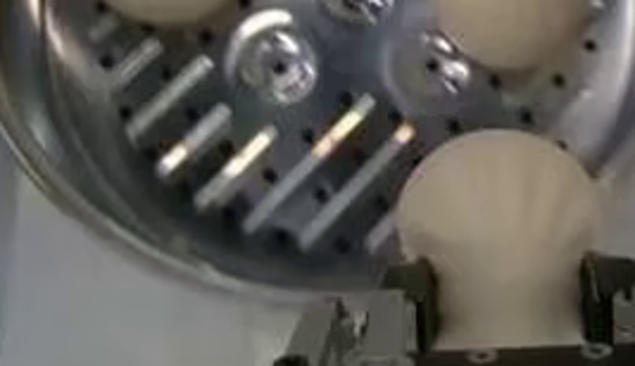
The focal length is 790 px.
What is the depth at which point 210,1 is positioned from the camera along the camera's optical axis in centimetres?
36.9

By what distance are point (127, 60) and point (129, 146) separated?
41mm

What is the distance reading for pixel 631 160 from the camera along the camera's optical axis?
29.5cm

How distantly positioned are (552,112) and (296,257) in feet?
0.457

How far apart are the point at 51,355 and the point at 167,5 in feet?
0.816

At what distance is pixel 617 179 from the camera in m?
0.294

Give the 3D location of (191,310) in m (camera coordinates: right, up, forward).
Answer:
(-0.074, -0.076, 0.513)

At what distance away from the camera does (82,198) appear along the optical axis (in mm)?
309

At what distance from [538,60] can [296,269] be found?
148 mm

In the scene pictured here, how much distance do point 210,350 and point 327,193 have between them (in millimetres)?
181

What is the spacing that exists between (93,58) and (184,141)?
5.7 cm

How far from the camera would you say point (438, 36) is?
0.377m

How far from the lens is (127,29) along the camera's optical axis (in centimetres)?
38.3

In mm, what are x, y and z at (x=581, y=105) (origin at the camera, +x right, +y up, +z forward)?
(128, 37, 365)

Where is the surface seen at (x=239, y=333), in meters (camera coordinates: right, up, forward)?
(-0.045, -0.091, 0.509)

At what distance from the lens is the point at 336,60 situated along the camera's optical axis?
0.378m

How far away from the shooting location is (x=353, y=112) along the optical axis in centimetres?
37.4

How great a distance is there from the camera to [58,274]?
0.520 meters
